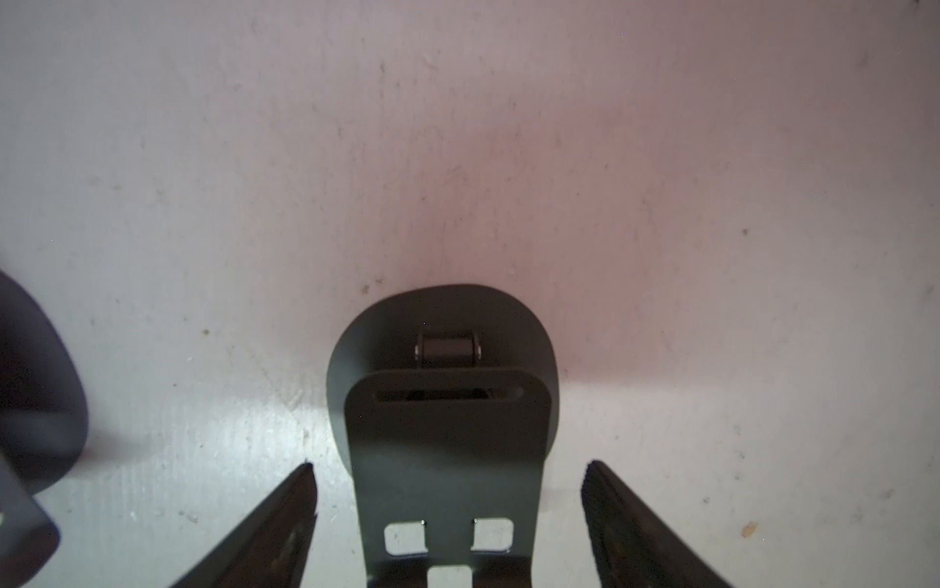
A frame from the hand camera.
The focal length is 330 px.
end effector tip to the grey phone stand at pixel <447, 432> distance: 16 millimetres
